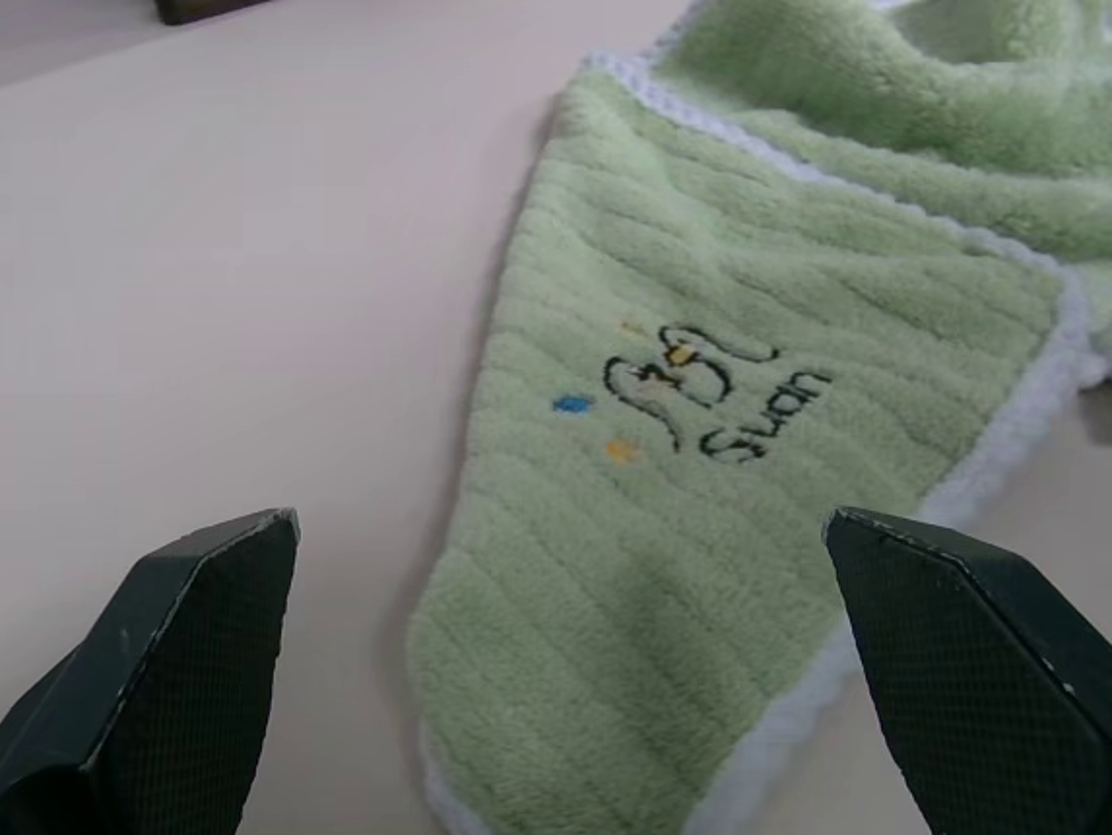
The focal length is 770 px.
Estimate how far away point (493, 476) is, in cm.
16.8
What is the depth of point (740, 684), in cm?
13.4
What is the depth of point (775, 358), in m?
0.189
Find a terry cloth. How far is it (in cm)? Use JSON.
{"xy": [786, 301], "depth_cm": 20.4}
